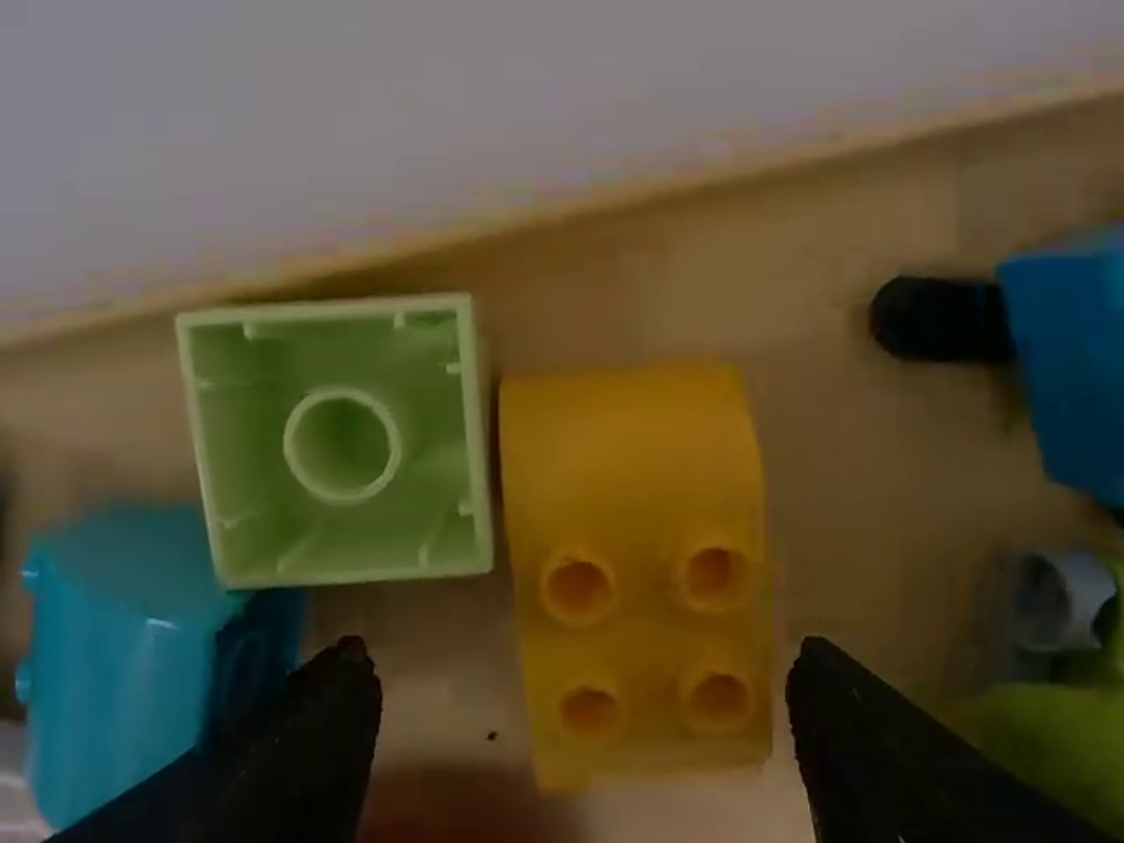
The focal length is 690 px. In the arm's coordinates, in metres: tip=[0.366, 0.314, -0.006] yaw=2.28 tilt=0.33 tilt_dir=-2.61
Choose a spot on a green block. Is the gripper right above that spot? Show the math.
Green block: pixel (338, 420)
Going straight down, the gripper lands at: (580, 676)
Offset right in the image ~ -0.030 m
Offset up in the image ~ 0.037 m
Image right, in the arm's axes = (cos(yaw), sin(yaw)) = (cos(2.28), sin(2.28)) = (-0.651, 0.759)
Image up, in the arm's axes = (-sin(yaw), cos(yaw)) = (-0.759, -0.651)
Move = offset right * image right + offset up * image up = -0.030 * (-0.651, 0.759) + 0.037 * (-0.759, -0.651) = (-0.009, -0.047) m
Target = tip + move = (0.366, 0.314) + (-0.009, -0.047) = (0.357, 0.267) m
Distance to move = sqrt((-0.009)**2 + (-0.047)**2) = 0.048 m
Lined up (within 0.02 m)? 0.048 >= 0.02, so no
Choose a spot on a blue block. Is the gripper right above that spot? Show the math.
Blue block: pixel (150, 657)
Going straight down, the gripper lands at: (580, 676)
Offset right in the image ~ -0.049 m
Offset up in the image ~ 0.012 m
Image right, in the arm's axes = (cos(yaw), sin(yaw)) = (cos(2.28), sin(2.28)) = (-0.651, 0.759)
Image up, in the arm's axes = (-sin(yaw), cos(yaw)) = (-0.759, -0.651)
Move = offset right * image right + offset up * image up = -0.049 * (-0.651, 0.759) + 0.012 * (-0.759, -0.651) = (0.023, -0.045) m
Target = tip + move = (0.366, 0.314) + (0.023, -0.045) = (0.389, 0.269) m
Distance to move = sqrt(0.023**2 + (-0.045)**2) = 0.051 m
Lined up (within 0.02 m)? 0.051 >= 0.02, so no
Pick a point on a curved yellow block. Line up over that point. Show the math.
Curved yellow block: pixel (634, 510)
Going straight down, the gripper lands at: (580, 676)
Offset right in the image ~ 0.007 m
Offset up in the image ~ 0.026 m
Image right, in the arm's axes = (cos(yaw), sin(yaw)) = (cos(2.28), sin(2.28)) = (-0.651, 0.759)
Image up, in the arm's axes = (-sin(yaw), cos(yaw)) = (-0.759, -0.651)
Move = offset right * image right + offset up * image up = 0.007 * (-0.651, 0.759) + 0.026 * (-0.759, -0.651) = (-0.024, -0.012) m
Target = tip + move = (0.366, 0.314) + (-0.024, -0.012) = (0.342, 0.302) m
Distance to move = sqrt((-0.024)**2 + (-0.012)**2) = 0.027 m
Lined up before the move (within 0.02 m)? 0.027 >= 0.02, so no
